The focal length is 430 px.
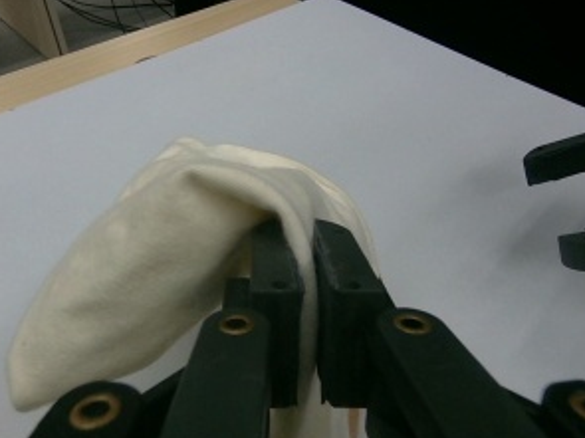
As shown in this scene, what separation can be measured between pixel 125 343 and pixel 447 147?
1.048 feet

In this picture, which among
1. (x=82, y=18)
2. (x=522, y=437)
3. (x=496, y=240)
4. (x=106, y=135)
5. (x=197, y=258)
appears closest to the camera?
(x=522, y=437)

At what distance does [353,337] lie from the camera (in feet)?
0.251

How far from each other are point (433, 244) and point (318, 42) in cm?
28.3

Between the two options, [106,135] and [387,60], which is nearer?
[106,135]

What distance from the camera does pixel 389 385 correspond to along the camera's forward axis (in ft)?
0.211

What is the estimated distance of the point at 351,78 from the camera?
16.93 inches

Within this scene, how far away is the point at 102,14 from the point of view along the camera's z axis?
1.845m

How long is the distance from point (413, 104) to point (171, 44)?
27.9 cm

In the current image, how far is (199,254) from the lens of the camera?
11.0cm

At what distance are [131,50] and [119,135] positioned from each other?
18.4cm

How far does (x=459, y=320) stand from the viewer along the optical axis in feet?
0.847

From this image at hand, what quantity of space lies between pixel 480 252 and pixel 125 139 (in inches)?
10.88

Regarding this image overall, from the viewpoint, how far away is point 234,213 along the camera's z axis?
104 millimetres

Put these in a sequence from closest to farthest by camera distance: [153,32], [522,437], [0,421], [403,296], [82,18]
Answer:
[522,437] < [0,421] < [403,296] < [153,32] < [82,18]

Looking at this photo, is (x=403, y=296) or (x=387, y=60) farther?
(x=387, y=60)

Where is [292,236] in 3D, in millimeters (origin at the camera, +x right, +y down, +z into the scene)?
(0, 4, 95)

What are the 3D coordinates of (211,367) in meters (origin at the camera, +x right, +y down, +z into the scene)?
(-0.011, 0.021, 0.059)

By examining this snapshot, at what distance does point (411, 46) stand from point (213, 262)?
45.0cm

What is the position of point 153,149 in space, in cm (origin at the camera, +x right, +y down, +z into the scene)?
(-11.0, -5.5, 33.4)

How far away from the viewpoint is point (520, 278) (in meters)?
0.284

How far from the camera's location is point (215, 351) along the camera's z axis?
0.063 metres

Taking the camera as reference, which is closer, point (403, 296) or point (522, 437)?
point (522, 437)
